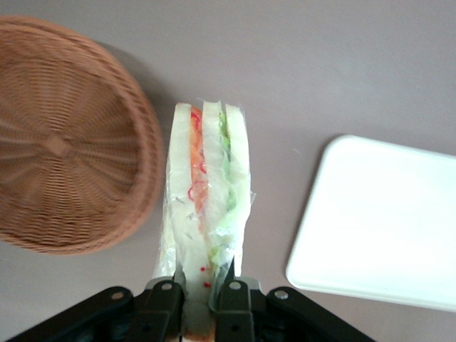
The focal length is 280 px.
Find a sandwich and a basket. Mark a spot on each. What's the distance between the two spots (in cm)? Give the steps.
Sandwich: at (207, 193), depth ≈ 13.0 cm
Basket: at (68, 185), depth ≈ 39.1 cm
Gap in the image plane ≈ 22.0 cm
Depth gap = 39.1 - 13.0 = 26.1 cm
Distance = √(gap in the image plane² + depth gap²) = √(22.0² + 26.1²) = 34.1 cm
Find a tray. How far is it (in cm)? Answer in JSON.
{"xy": [385, 228], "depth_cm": 44.3}
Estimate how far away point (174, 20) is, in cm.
33.7
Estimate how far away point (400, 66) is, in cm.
36.3
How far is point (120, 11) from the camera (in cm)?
33.2
